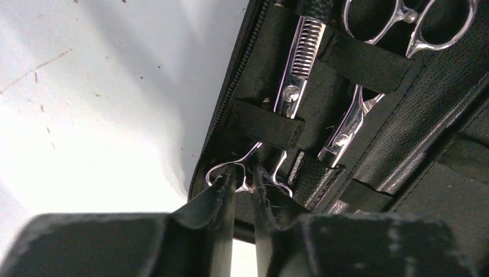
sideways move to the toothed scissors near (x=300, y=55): right 0.027 m
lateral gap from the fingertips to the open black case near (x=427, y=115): right 0.095 m
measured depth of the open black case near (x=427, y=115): 0.127 m
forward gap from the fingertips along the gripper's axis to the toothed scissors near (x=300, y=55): 0.025 m
